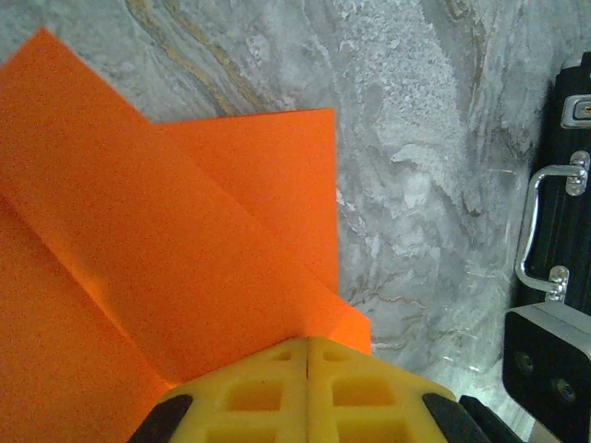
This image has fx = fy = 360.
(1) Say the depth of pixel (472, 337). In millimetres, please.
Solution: 254 mm
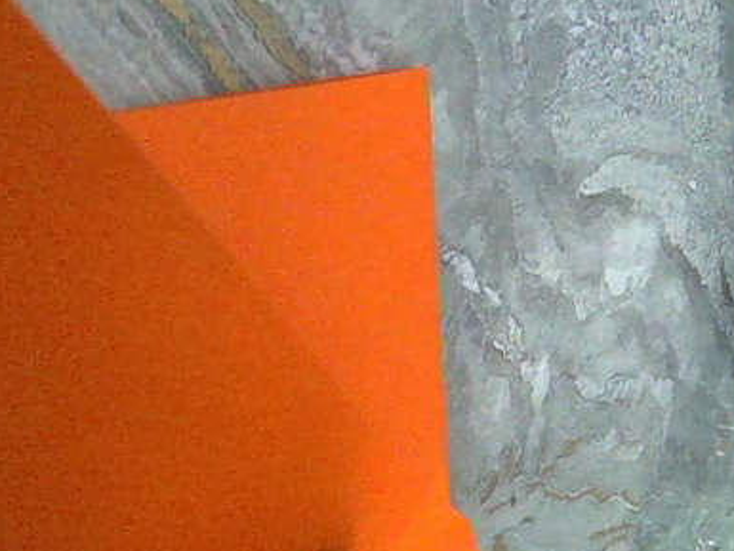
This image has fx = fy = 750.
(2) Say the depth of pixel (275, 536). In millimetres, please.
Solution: 80 mm
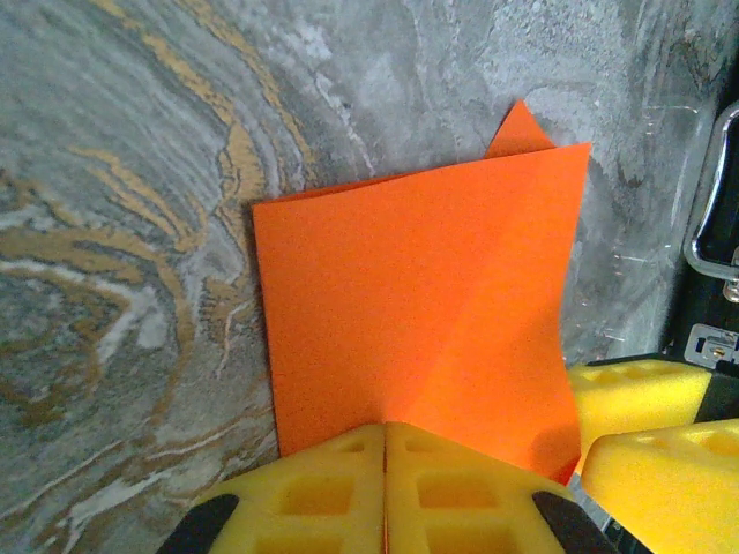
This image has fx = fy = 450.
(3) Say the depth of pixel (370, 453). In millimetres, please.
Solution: 76 mm
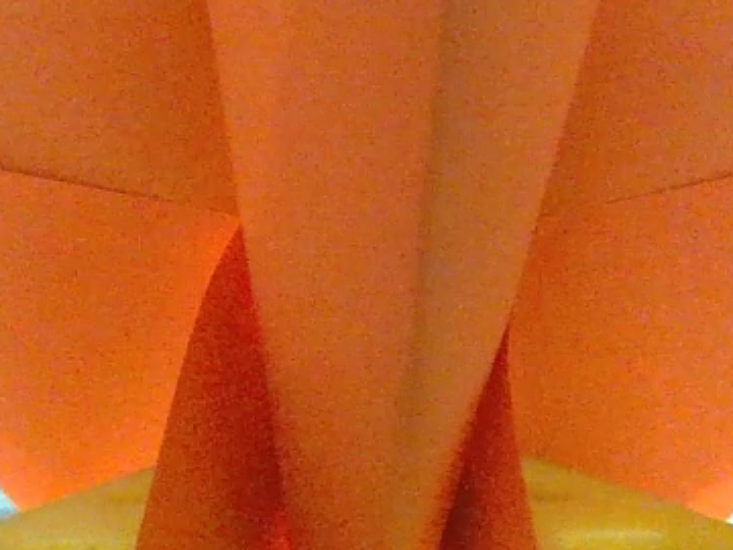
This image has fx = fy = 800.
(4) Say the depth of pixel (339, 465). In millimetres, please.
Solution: 74 mm
